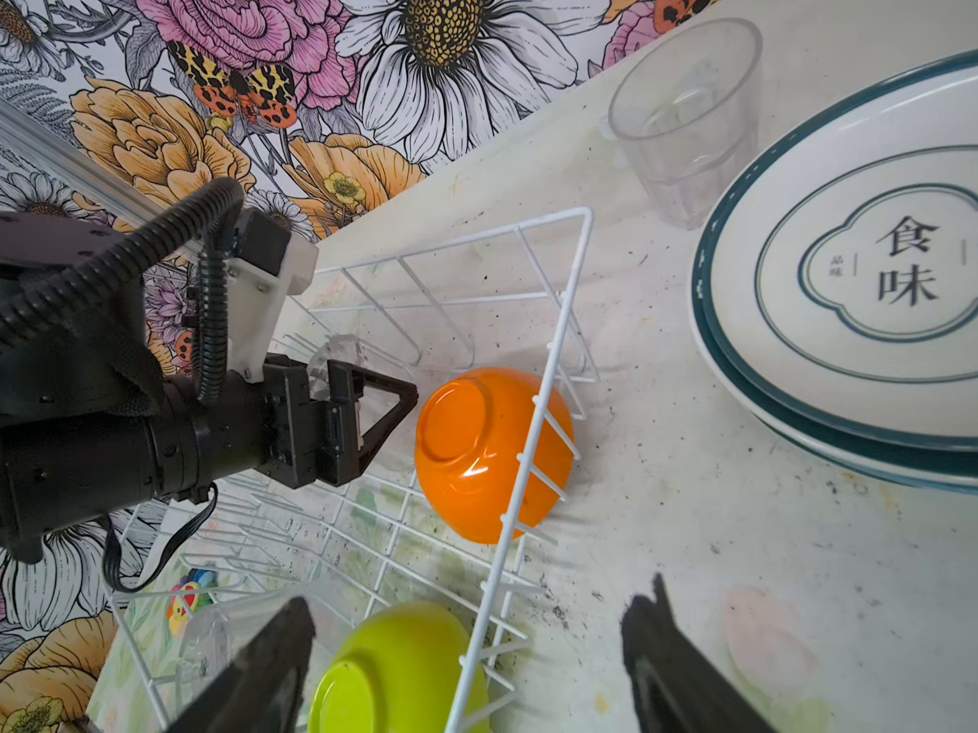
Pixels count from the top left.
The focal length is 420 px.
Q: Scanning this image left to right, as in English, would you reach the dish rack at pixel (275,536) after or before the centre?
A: Before.
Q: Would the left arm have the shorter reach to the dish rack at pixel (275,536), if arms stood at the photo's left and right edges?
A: Yes.
